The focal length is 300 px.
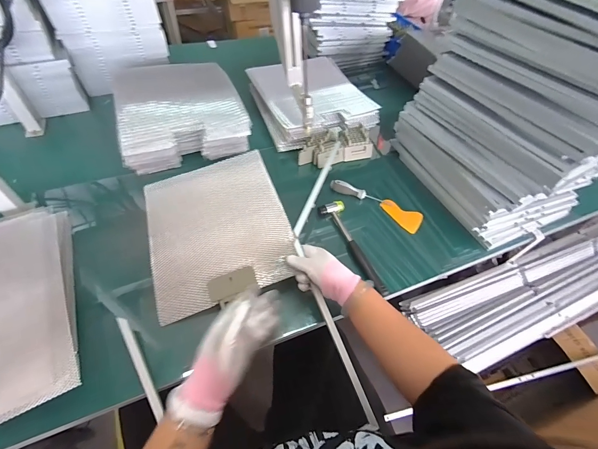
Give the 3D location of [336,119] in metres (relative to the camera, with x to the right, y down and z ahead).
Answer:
(0.105, -0.295, 0.840)

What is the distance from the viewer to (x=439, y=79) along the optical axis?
2.089ft

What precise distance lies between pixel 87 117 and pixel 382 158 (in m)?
0.89

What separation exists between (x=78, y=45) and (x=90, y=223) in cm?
55.9

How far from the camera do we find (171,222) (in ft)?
2.08

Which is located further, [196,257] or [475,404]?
[196,257]

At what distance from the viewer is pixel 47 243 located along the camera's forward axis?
54.0 centimetres

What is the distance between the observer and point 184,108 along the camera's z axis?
70.6 centimetres

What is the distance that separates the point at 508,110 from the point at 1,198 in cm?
96.6

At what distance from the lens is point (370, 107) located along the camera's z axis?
0.84m

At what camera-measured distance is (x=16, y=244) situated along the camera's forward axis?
1.729 feet

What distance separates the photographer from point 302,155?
0.79 meters

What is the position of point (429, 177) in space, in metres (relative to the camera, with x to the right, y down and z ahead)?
(0.330, -0.118, 0.756)

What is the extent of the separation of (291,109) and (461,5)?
16.30 inches

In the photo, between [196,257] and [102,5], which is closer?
[196,257]

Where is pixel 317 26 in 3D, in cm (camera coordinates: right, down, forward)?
(6.1, -66.2, 100.3)

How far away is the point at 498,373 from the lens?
100.2 cm

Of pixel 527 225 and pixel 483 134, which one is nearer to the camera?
pixel 483 134

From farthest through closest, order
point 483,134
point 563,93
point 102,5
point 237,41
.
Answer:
point 237,41, point 102,5, point 483,134, point 563,93

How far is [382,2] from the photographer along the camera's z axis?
1002 millimetres

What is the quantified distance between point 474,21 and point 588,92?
0.762ft

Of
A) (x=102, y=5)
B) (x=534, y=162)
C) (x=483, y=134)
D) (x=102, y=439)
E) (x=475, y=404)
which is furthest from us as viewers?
(x=102, y=439)

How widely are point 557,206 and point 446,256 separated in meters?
0.27
